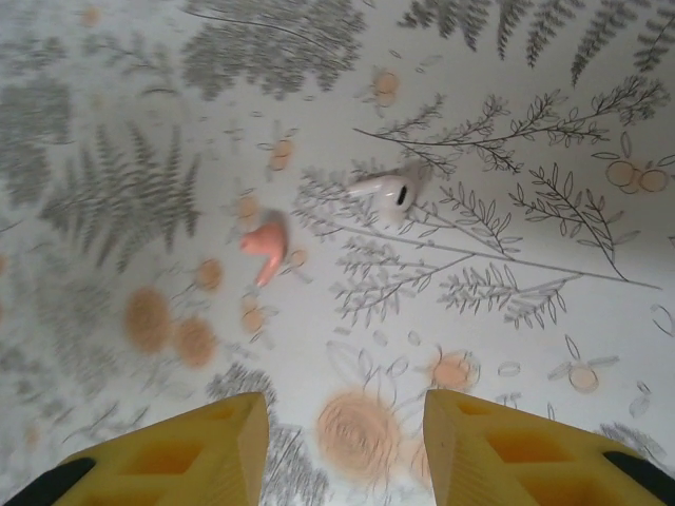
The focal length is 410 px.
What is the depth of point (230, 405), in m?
0.083
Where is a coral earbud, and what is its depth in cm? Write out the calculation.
Location: (264, 248)
Endpoints: (258, 228), (278, 270)
Apparent size = sqrt((278 - 258)^2 + (270 - 228)^2) = 47 px
Real size: about 2.4 cm
Depth = focal length * real size / apparent size = 410 * 2.4 / 47 = 20.9 cm
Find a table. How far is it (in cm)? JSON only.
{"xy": [527, 348], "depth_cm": 16.1}
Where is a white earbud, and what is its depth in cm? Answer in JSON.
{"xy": [388, 190], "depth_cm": 18.5}
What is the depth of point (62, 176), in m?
0.297
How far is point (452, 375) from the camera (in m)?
0.172
